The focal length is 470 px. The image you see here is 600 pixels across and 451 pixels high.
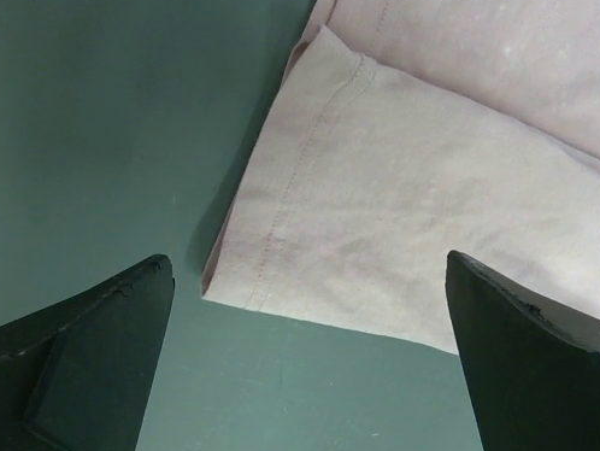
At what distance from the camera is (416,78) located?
0.181 metres

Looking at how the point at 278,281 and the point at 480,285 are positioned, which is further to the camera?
the point at 278,281

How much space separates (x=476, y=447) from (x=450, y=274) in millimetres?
210

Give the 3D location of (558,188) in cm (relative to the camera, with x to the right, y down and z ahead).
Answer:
(12.9, -1.8, 23.2)

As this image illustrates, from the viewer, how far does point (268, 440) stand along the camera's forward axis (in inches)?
9.93

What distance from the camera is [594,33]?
20.6cm

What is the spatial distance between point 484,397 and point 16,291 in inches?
6.88

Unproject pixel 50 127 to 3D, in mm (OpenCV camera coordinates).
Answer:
(-90, -35, 168)

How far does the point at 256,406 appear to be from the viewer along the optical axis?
24.2 cm

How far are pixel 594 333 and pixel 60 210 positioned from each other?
0.577 ft

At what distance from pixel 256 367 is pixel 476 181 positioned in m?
0.138

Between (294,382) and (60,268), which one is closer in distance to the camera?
(60,268)

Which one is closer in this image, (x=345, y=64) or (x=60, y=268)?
(x=345, y=64)

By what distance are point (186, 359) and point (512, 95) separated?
19.2 centimetres

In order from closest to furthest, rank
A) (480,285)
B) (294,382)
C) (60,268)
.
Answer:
(480,285), (60,268), (294,382)

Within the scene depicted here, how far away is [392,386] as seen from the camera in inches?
10.24

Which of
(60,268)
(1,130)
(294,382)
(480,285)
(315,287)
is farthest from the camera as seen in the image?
(294,382)

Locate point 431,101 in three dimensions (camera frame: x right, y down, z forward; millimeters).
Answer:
(52, -49, 185)

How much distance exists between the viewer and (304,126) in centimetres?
18.6

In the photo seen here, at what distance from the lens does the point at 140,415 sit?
12.5cm

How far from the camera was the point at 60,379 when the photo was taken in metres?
0.085

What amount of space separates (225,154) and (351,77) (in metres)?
0.058

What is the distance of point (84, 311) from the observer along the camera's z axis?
0.097 meters
